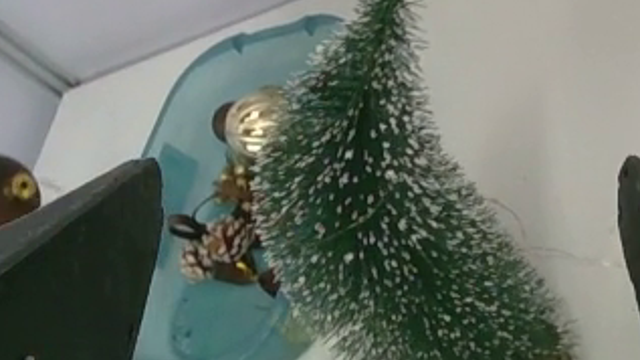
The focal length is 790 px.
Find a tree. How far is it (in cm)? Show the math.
Position in the image: (394, 257)
Edge pixels: (275, 266), (472, 184)
Apparent size = sqrt((472 - 275)**2 + (266 - 184)**2) = 213 px
Real size ~ 9.1 cm
Distance = focal length * real size / apparent size = 790 * 9.1 / 213 = 33.8 cm
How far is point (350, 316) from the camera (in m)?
0.333
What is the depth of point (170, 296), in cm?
78.3
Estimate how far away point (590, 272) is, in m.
0.580
